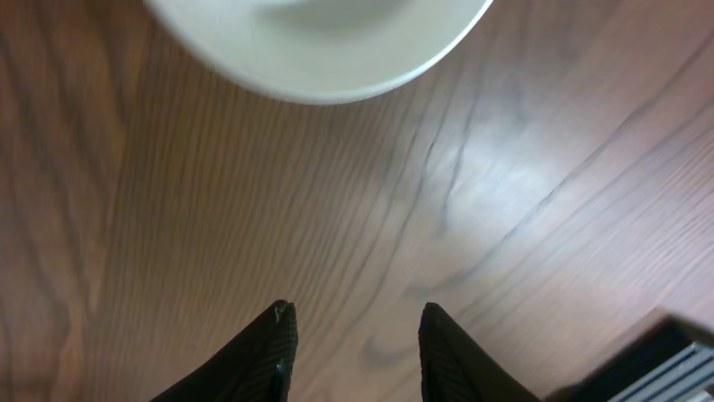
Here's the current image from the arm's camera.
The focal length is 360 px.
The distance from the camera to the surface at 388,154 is 0.188 metres.
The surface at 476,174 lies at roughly 0.197 metres from the camera.
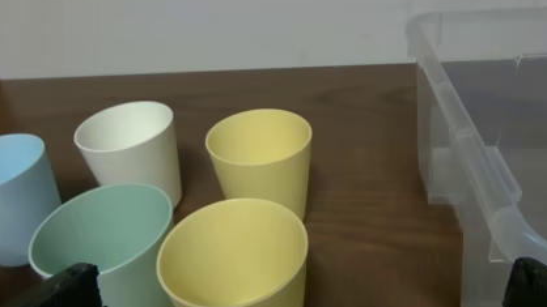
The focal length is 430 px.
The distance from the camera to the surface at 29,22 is 0.608 metres.
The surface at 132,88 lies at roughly 0.596 metres from the camera.
